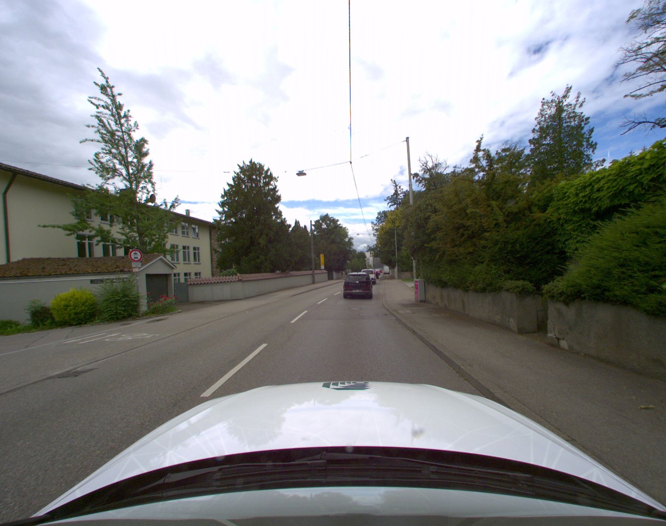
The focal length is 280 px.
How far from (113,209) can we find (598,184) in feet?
88.2

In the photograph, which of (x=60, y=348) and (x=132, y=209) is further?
(x=132, y=209)

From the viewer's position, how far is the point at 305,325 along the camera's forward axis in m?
8.99

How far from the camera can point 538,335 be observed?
5752 millimetres

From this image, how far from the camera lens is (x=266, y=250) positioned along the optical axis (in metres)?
29.1

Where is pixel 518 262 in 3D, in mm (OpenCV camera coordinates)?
(4653, -11, 6977)

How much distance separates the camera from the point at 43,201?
19052 millimetres

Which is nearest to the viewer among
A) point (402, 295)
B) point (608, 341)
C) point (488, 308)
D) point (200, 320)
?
point (608, 341)

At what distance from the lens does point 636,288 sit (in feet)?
11.0

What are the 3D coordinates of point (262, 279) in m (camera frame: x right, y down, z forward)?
(-6.00, 1.44, 24.60)

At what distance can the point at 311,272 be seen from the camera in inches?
1653

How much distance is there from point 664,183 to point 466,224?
371 cm

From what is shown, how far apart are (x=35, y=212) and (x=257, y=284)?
562 inches

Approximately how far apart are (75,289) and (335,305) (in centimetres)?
1178

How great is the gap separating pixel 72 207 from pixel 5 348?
1351 centimetres

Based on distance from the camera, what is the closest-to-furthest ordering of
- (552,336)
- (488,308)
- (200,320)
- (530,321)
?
(552,336)
(530,321)
(488,308)
(200,320)

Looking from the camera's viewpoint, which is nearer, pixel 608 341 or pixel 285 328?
pixel 608 341

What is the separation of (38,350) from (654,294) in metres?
12.4

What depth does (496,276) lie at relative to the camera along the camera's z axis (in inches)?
273

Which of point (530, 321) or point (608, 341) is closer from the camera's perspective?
point (608, 341)

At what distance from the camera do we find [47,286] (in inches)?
512

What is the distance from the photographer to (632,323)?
353cm

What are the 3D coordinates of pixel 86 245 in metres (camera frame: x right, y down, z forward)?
(-18.12, -1.22, 21.64)
